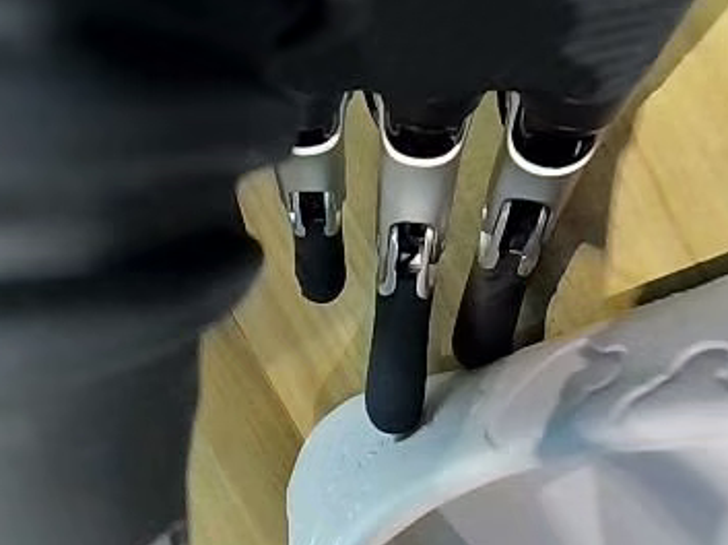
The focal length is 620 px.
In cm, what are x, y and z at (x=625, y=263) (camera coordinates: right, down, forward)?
(4.5, -0.1, 10.6)

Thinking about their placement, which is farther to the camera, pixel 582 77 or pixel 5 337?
pixel 582 77

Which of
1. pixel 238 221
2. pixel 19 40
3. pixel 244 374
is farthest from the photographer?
pixel 244 374

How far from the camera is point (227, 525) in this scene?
20.7 cm

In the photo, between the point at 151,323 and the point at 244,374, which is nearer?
the point at 151,323

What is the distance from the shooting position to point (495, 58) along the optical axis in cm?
7.0

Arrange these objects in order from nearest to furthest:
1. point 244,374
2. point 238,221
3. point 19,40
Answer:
point 19,40, point 238,221, point 244,374

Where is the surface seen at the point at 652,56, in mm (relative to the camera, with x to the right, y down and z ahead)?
(34, -25, 76)

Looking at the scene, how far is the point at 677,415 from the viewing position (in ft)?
0.256

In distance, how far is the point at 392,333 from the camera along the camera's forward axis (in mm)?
126

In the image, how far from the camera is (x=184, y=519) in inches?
2.42

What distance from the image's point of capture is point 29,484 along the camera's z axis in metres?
0.047

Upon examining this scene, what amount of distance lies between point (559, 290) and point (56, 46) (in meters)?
0.101

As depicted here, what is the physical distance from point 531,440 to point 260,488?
0.147 meters

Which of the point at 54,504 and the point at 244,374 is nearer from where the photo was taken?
the point at 54,504

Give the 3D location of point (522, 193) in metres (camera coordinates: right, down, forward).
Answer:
(0.026, -0.013, 0.103)

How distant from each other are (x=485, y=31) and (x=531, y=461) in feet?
0.192

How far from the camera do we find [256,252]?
0.198ft

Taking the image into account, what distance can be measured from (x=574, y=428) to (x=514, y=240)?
3.9 centimetres

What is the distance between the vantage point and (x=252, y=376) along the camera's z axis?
0.743ft

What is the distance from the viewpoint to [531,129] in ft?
0.312
